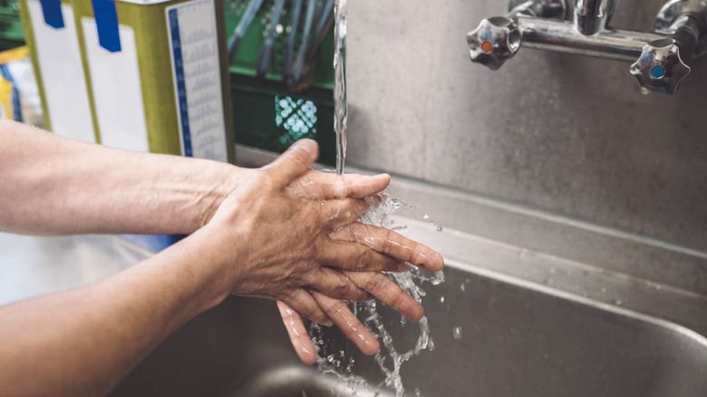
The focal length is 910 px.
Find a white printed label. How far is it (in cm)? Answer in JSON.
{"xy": [117, 90], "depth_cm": 104.1}
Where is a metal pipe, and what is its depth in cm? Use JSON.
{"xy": [583, 43], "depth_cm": 86.4}
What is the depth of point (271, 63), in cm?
123.2
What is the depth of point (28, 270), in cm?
108.6
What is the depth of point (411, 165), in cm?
113.4
